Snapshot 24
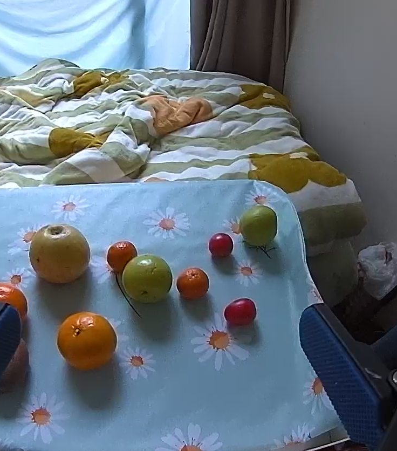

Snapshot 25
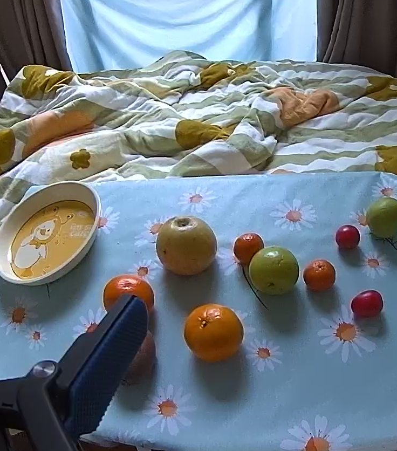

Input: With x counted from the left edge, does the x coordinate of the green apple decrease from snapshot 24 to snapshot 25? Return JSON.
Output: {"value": "no"}
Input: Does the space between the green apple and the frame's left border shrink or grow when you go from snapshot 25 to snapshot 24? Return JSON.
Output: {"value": "shrink"}
